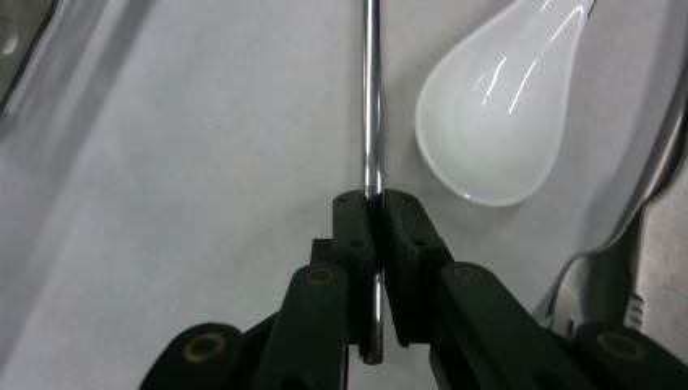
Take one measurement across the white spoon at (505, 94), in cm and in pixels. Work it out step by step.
True span: about 4.1 cm
Opposite edges: (430, 76), (566, 109)
Span in pixels = sqrt((566 - 430)^2 + (109 - 76)^2) = 140 px
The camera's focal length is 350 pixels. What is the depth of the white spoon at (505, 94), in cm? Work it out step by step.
Depth = focal length * true span / span in pixels = 350 * 4.1 / 140 = 10.2 cm
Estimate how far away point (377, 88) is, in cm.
11.1
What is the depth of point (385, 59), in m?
0.11
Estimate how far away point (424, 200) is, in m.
0.11
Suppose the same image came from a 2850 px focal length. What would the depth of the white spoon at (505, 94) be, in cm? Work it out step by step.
Depth = focal length * true span / span in pixels = 2850 * 4.1 / 140 = 83.5 cm
